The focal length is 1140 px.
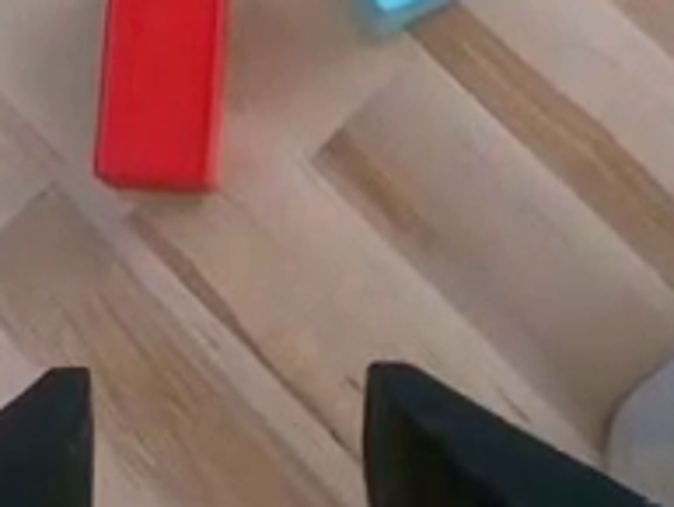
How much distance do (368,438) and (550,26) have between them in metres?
0.234

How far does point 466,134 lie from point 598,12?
49 millimetres

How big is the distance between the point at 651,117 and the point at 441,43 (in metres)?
0.058

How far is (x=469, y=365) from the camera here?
309 millimetres

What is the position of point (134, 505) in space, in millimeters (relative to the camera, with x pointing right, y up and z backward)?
(-54, -67, -298)

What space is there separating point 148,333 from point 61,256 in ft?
0.104

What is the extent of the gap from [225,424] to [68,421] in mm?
215

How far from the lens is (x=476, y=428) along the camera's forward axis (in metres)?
0.093

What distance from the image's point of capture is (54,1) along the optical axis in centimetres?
30.5

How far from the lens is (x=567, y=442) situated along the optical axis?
1.019 feet

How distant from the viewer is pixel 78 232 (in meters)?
0.302

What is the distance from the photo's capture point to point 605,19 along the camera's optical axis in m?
0.319

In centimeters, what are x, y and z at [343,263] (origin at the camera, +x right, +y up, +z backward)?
(0.1, -0.3, -30.8)

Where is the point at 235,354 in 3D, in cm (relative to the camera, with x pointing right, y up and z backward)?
(-2.8, -2.7, -30.4)

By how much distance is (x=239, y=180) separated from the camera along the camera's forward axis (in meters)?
0.307

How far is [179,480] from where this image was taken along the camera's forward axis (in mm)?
300

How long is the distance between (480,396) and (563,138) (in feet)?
0.237

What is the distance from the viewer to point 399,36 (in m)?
0.314
